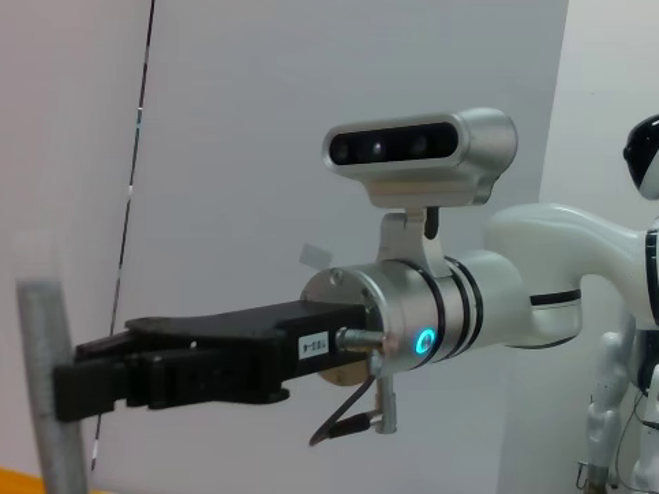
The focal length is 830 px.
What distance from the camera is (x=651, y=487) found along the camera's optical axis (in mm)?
1762

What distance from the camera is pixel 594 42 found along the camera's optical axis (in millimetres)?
2521

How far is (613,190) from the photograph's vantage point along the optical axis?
2514mm

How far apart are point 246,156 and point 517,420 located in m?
1.995

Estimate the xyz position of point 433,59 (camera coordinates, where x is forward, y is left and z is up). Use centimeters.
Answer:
(79.6, -9.9, 17.9)

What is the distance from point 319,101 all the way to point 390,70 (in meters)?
0.075

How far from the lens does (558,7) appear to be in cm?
77.8

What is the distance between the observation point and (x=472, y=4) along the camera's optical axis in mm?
789

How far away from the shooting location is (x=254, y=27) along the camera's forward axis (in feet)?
2.708

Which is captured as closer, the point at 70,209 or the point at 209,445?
the point at 70,209

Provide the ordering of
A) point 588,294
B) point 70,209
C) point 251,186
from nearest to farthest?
point 70,209 < point 251,186 < point 588,294

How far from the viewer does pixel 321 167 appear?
2.672 ft

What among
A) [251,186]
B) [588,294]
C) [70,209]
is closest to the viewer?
[70,209]

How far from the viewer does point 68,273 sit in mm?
751

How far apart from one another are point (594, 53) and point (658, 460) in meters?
1.292

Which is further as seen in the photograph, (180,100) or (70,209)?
(180,100)

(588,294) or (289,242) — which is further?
(588,294)

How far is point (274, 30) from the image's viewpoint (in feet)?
2.697

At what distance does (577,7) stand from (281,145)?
1.986 meters

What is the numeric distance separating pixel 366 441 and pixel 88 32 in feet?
1.477

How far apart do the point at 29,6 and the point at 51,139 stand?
0.107 meters

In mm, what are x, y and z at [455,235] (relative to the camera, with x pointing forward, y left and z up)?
(792, -120, 11)

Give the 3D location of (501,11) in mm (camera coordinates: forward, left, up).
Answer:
(785, -161, 221)
